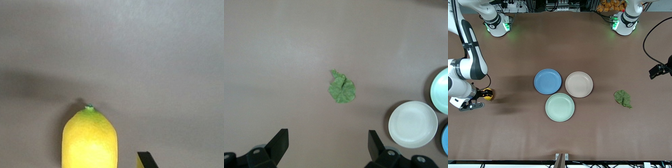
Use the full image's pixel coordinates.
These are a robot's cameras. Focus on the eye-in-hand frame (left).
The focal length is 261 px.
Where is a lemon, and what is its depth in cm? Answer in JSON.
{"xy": [89, 150], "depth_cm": 23.6}
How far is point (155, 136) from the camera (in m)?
0.299
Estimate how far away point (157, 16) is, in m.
0.270
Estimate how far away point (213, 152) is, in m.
0.304
